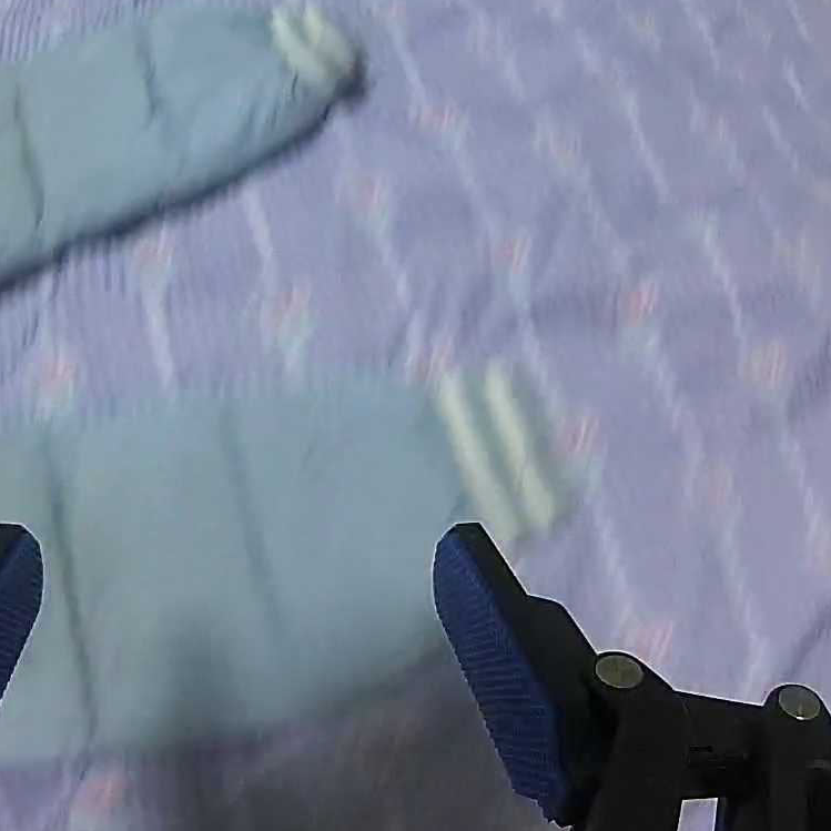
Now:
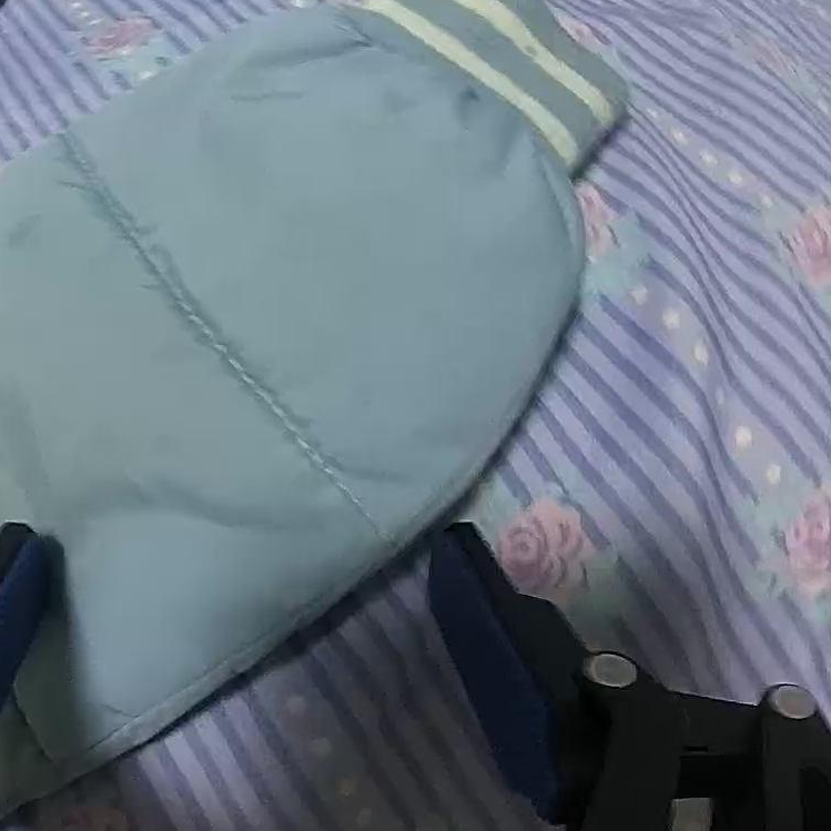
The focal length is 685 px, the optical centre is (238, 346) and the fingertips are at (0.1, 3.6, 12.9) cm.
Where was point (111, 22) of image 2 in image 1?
[282, 288]
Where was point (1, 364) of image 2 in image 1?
[147, 549]
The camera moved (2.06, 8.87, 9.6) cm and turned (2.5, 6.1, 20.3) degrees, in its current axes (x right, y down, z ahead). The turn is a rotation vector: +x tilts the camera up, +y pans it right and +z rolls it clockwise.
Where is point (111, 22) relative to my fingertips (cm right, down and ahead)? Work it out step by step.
Same point in image 1: (282, 288)
Lens distortion: too large to triangulate
Depth ≈ 19.6 cm
Right of the camera ≈ -4.0 cm
Down from the camera ≈ -10.2 cm
Offset = (right, down, depth) − fingertips = (-4.0, -10.2, 19.6) − (0.1, 3.6, 12.9) = (-4.1, -13.8, 6.7) cm
Between the fingers? no
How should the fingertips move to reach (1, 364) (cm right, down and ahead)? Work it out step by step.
Same point in image 1: (147, 549)
Lens distortion: small
With the camera's turn undone = (147, 549) rotated by (-2.5, -6.1, -20.3) degrees = (156, 617)
Shift in y = 617 − 364 = 253 px
Pixels from centre = 617 − 346 = 271 px
Depth = (focal length × move down − pixels from centre × move ahead) / shift = (685 × 8.87 − 271 × 9.6) / 253 = (6075.95 − 2601.6) / 253 = 3474.35 / 253 = 13.7 cm
Right of the camera ≈ -5.0 cm
Down from the camera ≈ 0.4 cm
Offset = (right, down, depth) − fingertips = (-5.0, 0.4, 13.7) − (0.1, 3.6, 12.9) = (-5.1, -3.2, 0.8) cm
Between the fingers? no
